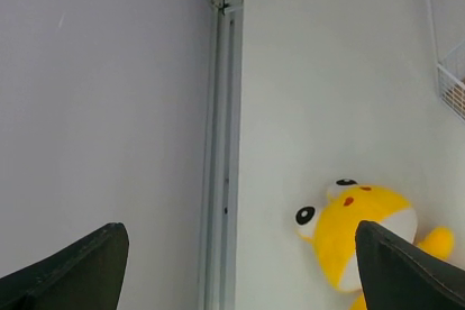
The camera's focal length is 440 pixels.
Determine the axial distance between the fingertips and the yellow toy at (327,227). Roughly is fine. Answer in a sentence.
Along the tool axis, the yellow toy at (327,227) sits beyond the tool tip by 17 centimetres.
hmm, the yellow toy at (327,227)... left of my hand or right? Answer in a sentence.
Relative to my fingers, the yellow toy at (327,227) is on my right.
